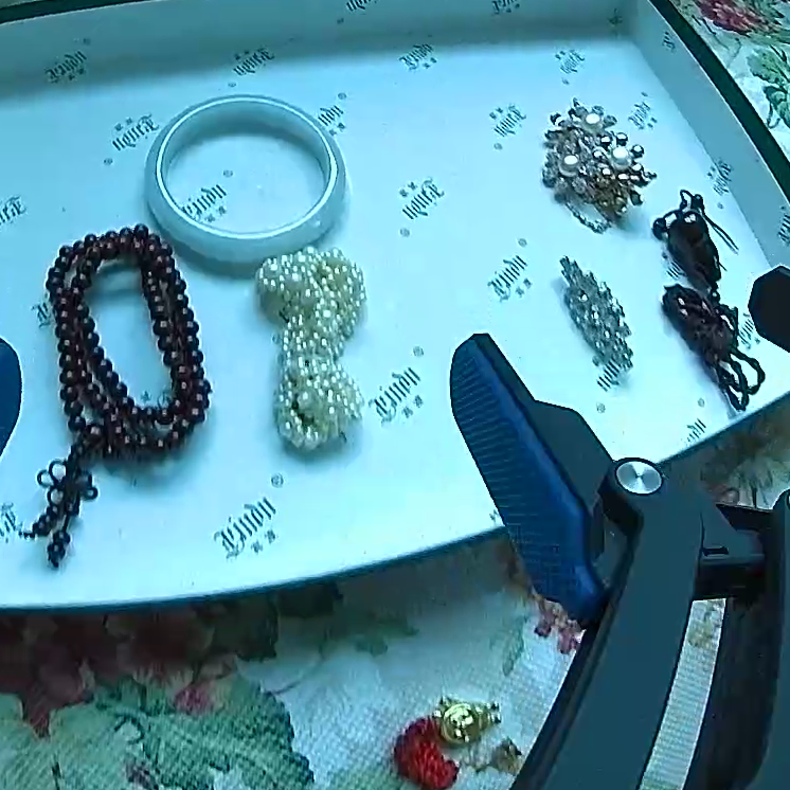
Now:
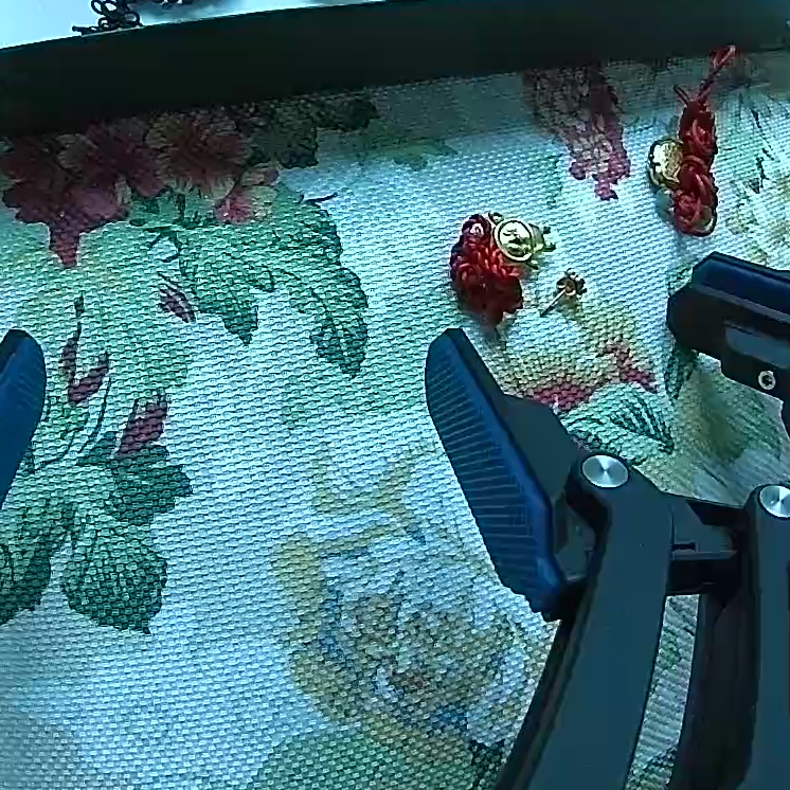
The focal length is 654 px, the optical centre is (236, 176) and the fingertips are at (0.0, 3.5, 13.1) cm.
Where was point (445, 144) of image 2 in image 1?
[407, 623]
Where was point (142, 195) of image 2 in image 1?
[105, 681]
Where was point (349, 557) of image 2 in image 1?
out of view
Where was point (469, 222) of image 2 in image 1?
[420, 709]
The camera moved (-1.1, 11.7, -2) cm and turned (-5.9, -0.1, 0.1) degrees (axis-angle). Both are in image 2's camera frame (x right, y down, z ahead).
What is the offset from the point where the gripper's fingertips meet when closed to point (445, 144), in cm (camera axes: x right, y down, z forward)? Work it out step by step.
Match in image 1: (407, 623)
Lens distortion: too large to triangulate
Depth ≈ 17.7 cm
Right of the camera ≈ 5.9 cm
Down from the camera ≈ -0.9 cm
From the fingertips = (right, down, depth) - fingertips = (5.9, -0.9, 17.7) - (0.0, 3.5, 13.1) = (5.9, -4.4, 4.6) cm
Between the fingers? no
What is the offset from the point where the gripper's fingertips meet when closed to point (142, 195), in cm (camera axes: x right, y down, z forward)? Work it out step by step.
Match in image 1: (105, 681)
Lens distortion: too large to triangulate
Depth ≈ 16.9 cm
Right of the camera = (x - centre x) * depth / focal length = (142 - 236) * 16.9 / 654 = -2.4 cm
Down from the camera = (y - centre y) * depth / focal length = (195 - 176) * 16.9 / 654 = 0.5 cm
From the fingertips = (right, down, depth) - fingertips = (-2.4, 0.5, 16.9) - (0.0, 3.5, 13.1) = (-2.4, -3.0, 3.8) cm
Between the fingers? no
